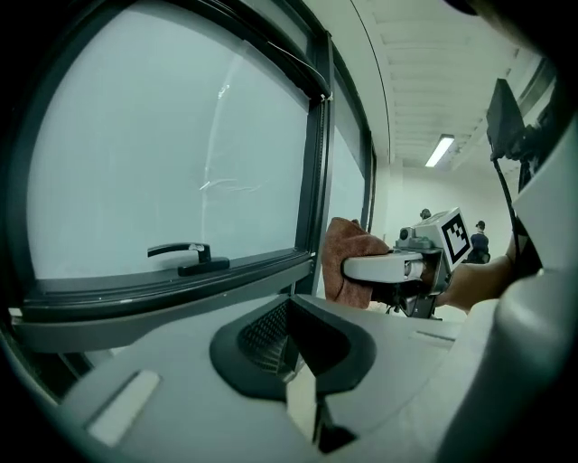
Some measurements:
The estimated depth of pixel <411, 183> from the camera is 101.2 inches.
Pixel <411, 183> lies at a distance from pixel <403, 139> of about 42.3 inches.
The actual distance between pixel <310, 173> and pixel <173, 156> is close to 18.9 inches.
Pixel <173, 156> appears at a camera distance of 8.4 inches.
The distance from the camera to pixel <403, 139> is 81.8 inches.
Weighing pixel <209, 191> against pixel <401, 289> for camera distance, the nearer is pixel <401, 289>.
